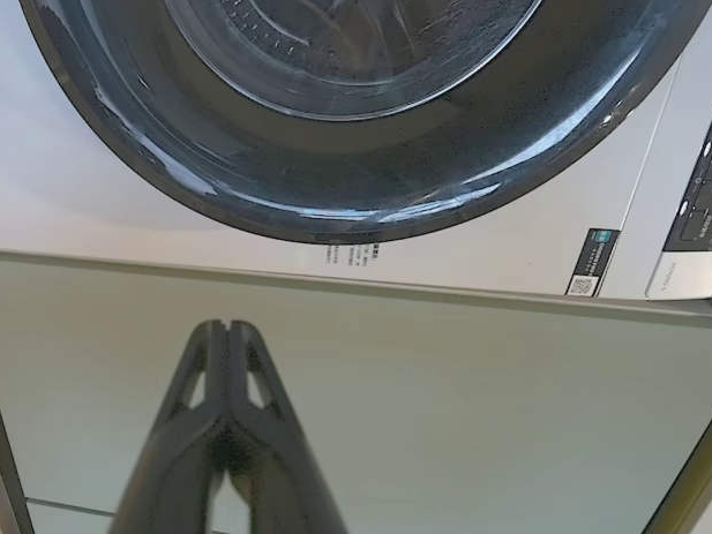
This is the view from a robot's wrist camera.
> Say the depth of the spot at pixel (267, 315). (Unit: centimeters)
About 54.2 centimeters.
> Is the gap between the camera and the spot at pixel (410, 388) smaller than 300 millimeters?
No.
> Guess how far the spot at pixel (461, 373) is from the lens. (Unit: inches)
About 22.4 inches.
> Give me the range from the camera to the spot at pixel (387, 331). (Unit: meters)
About 0.548 meters.
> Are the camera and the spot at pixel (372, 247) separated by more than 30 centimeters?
Yes.
